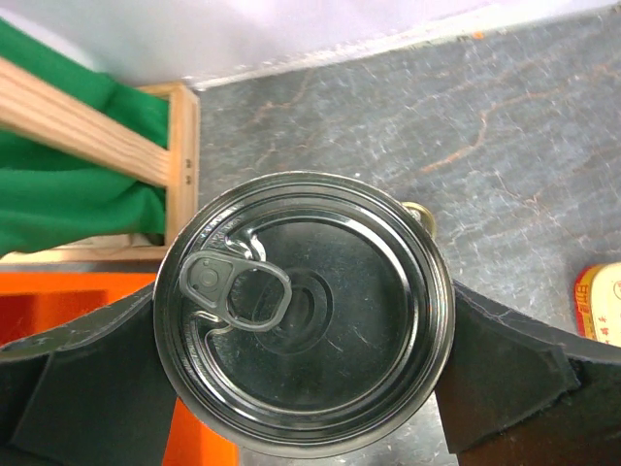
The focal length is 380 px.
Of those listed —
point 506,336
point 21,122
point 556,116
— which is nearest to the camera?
point 506,336

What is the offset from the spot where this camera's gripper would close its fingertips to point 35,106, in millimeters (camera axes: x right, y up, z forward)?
(-220, 120, 153)

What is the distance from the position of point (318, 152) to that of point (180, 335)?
1.389 ft

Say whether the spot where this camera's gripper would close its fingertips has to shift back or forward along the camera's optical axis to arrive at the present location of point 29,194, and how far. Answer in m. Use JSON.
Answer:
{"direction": "forward", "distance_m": 0.141}

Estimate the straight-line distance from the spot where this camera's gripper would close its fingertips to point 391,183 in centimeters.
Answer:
35.9

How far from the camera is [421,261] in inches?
4.25

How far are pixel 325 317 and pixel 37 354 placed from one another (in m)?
0.071

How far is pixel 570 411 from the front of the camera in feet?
0.201

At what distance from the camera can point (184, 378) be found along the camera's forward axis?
0.108m

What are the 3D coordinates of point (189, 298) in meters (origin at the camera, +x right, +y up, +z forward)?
(-0.034, -0.018, 0.107)

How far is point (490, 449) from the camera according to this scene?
89 mm

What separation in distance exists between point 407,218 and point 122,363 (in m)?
0.082

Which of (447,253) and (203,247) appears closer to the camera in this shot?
(203,247)

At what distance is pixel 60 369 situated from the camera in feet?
0.213

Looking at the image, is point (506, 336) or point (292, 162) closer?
point (506, 336)

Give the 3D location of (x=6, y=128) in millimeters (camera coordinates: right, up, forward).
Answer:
(-235, 82, 290)

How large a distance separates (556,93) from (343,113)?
0.854ft

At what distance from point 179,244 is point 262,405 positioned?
55mm

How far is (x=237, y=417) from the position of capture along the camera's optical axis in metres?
0.112

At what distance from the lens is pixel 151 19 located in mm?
409

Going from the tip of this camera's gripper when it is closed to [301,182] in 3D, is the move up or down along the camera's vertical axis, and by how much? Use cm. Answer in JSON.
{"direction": "up", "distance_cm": 3.2}

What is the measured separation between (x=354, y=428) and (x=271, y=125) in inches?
18.33

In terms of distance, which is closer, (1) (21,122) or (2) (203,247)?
(2) (203,247)

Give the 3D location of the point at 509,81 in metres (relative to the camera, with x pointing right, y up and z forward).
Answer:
(0.249, 0.191, 0.467)

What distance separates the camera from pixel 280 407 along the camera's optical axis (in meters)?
0.115

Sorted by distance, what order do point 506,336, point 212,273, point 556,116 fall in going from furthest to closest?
point 556,116, point 212,273, point 506,336

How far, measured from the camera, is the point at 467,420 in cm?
9.9
